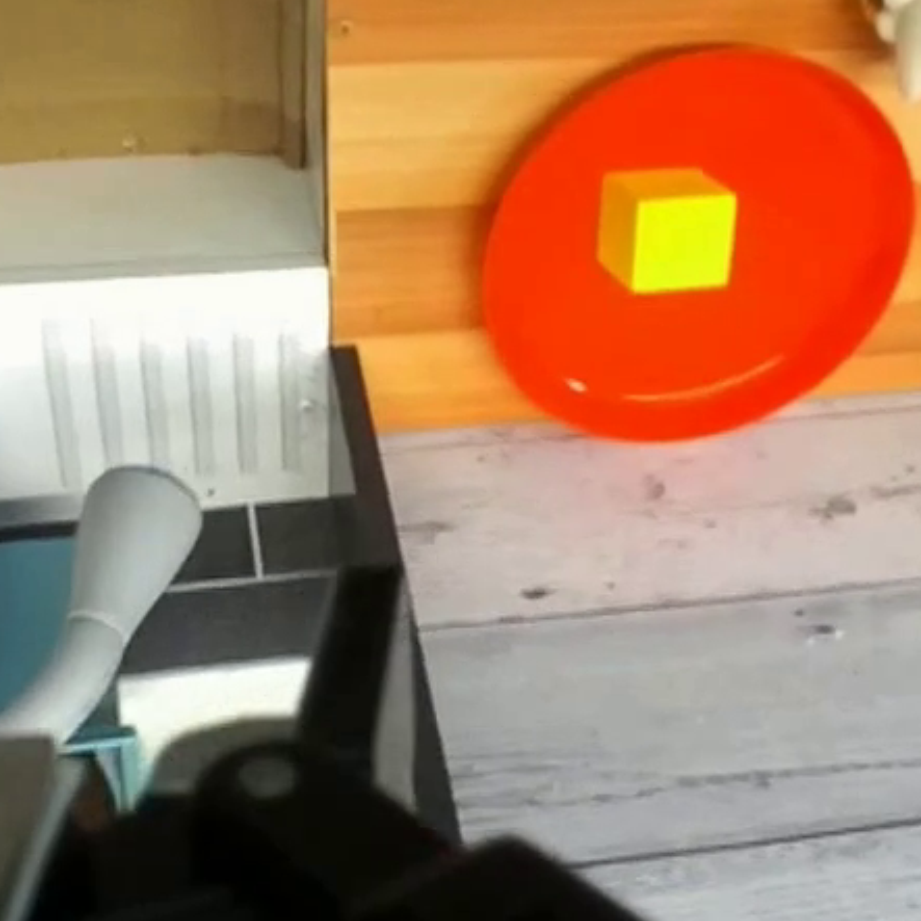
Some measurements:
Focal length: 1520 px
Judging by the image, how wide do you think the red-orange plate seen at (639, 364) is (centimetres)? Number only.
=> 19.1
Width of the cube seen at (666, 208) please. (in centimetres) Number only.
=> 5.5
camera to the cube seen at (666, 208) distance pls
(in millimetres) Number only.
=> 620
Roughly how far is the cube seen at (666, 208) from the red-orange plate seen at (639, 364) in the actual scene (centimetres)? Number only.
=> 8.7
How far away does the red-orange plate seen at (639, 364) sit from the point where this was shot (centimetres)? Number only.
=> 68.2
